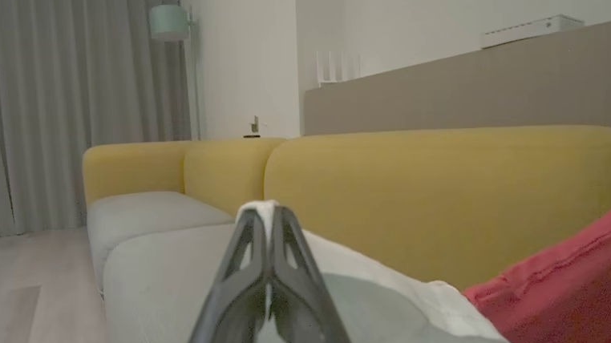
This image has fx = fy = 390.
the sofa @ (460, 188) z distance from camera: 77.7 centimetres
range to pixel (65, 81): 295.7 centimetres
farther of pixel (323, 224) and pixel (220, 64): Pixel (220, 64)
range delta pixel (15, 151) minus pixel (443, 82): 161.6 centimetres
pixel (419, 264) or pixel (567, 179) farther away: Pixel (419, 264)
